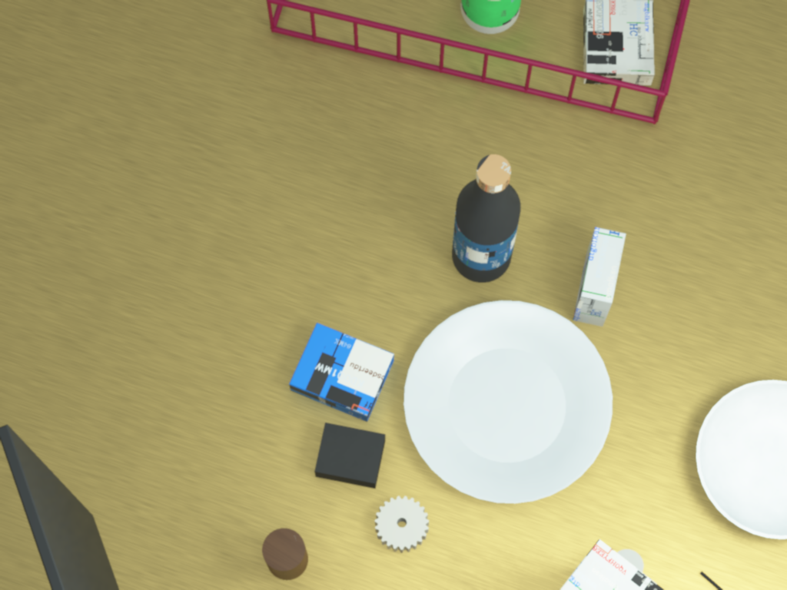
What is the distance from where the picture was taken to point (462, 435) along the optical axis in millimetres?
1695

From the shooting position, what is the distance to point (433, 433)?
5.532ft

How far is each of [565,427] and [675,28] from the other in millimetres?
443

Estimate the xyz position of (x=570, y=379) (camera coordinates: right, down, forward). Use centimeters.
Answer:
(17.3, 8.3, 170.7)

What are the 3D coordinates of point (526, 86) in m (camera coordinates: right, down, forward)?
(0.136, -0.213, 1.789)

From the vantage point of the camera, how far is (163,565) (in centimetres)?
166.2

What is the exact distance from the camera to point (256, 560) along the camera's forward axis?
5.458ft

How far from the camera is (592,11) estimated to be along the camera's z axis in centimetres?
180.3

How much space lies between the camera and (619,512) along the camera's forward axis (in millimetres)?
1676

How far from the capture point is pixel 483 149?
1.788 metres

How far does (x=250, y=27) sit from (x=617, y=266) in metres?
0.471

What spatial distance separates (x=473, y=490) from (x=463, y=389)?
105mm

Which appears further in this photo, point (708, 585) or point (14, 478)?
point (708, 585)

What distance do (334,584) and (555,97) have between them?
1.784 ft

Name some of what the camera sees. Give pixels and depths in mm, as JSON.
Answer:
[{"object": "block", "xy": [350, 455], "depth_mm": 1667}, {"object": "bottle", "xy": [486, 222], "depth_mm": 1597}]

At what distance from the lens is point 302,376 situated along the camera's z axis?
5.541 ft

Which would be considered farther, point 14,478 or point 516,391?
point 516,391
